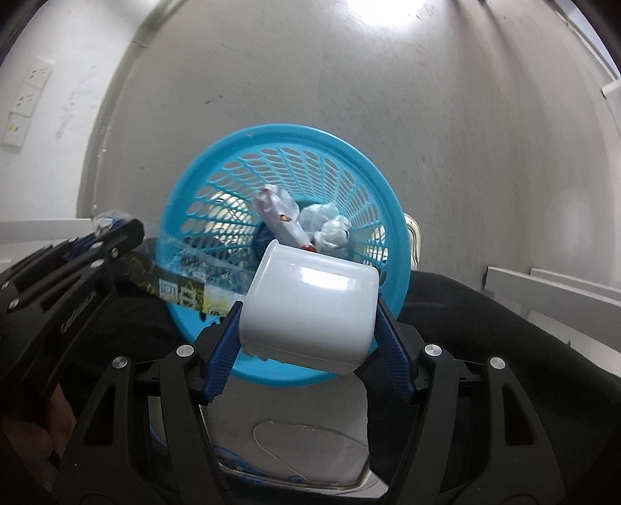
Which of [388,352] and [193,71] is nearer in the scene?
[388,352]

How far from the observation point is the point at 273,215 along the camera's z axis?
30.5cm

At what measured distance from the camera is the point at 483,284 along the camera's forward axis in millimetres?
414

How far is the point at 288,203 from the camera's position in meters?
0.326

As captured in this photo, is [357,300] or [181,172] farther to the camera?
[181,172]

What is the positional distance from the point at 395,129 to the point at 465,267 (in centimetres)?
32.1

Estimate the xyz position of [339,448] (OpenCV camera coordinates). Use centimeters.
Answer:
(8.6, 56.2, 48.0)

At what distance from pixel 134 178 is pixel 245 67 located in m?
0.423

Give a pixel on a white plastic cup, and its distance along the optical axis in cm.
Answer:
[311,307], 9.8 cm

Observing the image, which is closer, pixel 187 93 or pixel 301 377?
pixel 301 377

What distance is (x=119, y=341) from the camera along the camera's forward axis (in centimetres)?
17.0

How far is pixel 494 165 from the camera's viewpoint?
39.7 centimetres

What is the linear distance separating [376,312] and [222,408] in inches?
25.29

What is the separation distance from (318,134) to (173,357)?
0.204 m

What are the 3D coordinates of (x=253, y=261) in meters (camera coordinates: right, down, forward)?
(-0.102, 0.028, 0.432)

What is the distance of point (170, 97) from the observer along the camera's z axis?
1.611ft

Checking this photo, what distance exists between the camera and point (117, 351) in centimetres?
16.3

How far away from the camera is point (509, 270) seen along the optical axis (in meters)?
0.401
